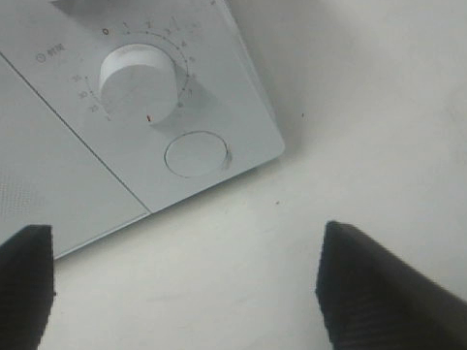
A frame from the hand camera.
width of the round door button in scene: 4 cm
